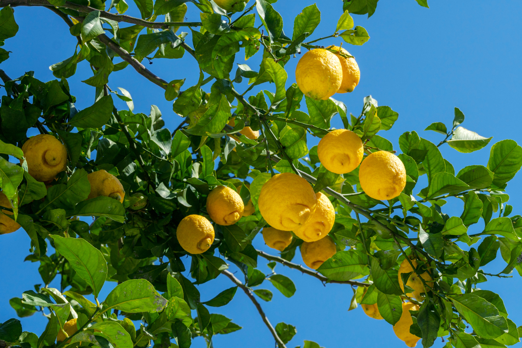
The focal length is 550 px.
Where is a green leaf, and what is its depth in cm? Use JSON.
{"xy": [135, 298], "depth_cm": 76.1}
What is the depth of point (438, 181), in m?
0.894
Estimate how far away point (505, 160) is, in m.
0.945
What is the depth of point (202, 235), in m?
0.956
